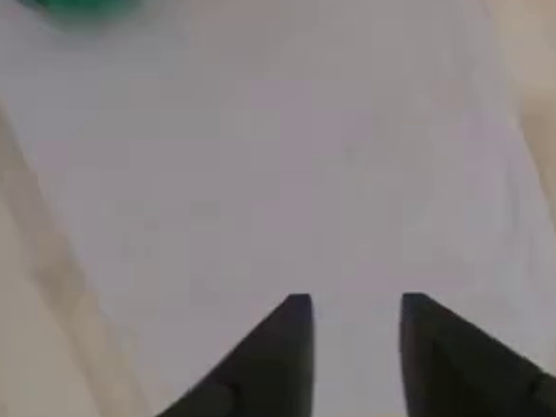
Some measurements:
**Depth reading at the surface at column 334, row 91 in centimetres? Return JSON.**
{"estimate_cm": 29.8}

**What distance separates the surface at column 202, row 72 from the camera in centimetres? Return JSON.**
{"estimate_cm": 28.8}

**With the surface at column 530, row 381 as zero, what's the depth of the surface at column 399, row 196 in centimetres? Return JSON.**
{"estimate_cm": 24.1}

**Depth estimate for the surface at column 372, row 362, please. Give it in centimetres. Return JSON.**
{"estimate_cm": 32.4}

